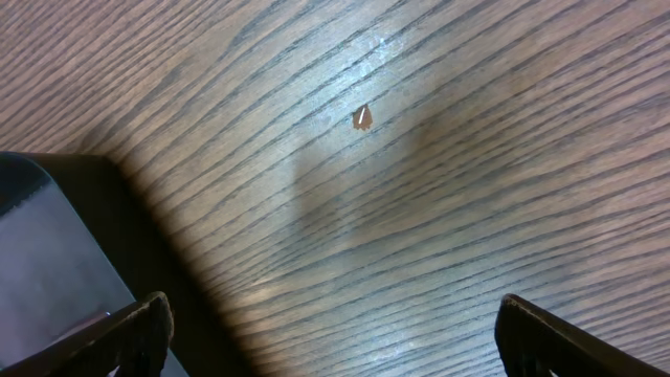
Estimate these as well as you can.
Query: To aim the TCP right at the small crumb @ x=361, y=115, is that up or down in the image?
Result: Up
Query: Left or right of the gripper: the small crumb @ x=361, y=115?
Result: Right
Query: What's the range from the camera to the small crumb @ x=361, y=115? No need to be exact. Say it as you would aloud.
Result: Sixteen centimetres
